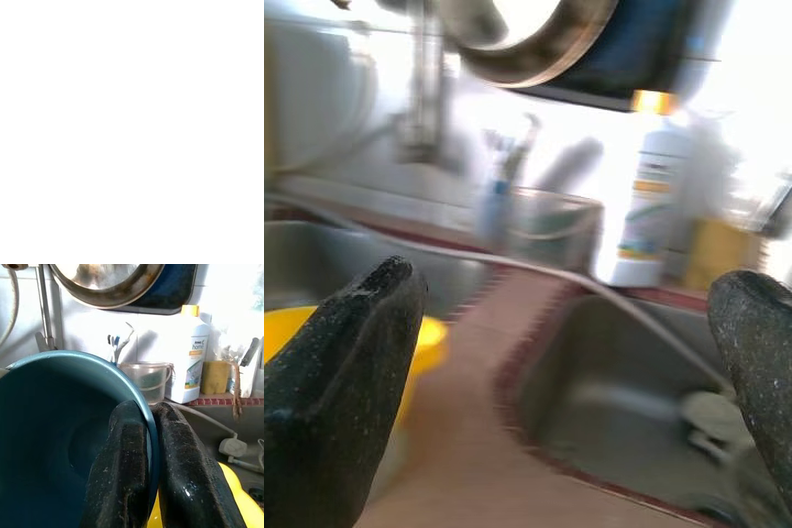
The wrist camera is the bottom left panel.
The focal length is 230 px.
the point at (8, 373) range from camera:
7.4 centimetres
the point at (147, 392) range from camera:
49.6 centimetres
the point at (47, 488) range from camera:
10.7 centimetres
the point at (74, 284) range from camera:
45.3 centimetres
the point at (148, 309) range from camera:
52.3 centimetres
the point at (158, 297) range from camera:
49.6 centimetres
